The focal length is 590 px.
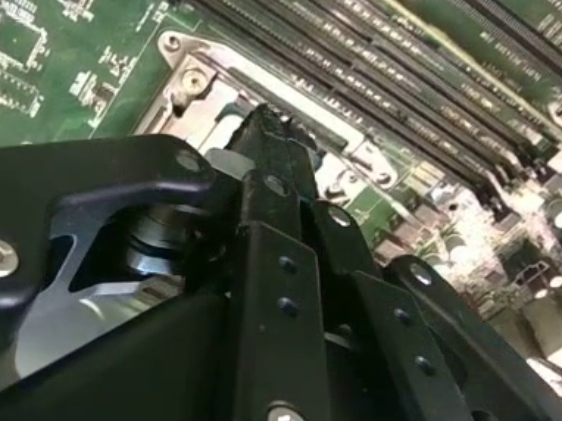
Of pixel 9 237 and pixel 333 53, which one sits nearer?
pixel 9 237

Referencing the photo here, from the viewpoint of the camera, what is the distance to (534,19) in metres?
0.192

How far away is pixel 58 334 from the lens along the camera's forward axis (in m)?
0.226

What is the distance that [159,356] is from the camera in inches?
2.87

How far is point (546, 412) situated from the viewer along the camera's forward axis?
0.096 metres

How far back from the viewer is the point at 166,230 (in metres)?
0.106

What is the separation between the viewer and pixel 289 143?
0.150 m

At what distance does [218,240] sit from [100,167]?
2.8 centimetres

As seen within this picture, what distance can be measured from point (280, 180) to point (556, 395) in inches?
2.54

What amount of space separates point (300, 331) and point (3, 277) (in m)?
0.039

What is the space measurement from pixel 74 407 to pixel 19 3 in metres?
0.163

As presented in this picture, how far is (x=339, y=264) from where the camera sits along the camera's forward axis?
0.357ft

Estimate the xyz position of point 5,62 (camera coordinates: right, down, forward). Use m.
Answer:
(-0.096, -0.052, 0.194)

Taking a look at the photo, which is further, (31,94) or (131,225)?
(31,94)

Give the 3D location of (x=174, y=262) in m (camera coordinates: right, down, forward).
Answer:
(-0.020, 0.010, 0.109)

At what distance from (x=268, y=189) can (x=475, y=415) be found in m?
0.056

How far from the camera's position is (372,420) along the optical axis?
81 millimetres

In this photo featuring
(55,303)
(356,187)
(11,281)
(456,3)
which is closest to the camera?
(11,281)

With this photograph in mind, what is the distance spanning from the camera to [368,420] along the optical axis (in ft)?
0.264

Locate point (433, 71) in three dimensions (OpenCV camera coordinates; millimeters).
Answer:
(51, -47, 200)

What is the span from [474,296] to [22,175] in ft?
0.731

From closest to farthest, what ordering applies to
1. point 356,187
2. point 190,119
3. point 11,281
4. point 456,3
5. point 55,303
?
point 11,281, point 55,303, point 456,3, point 190,119, point 356,187

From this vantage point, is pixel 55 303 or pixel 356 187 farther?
pixel 356 187
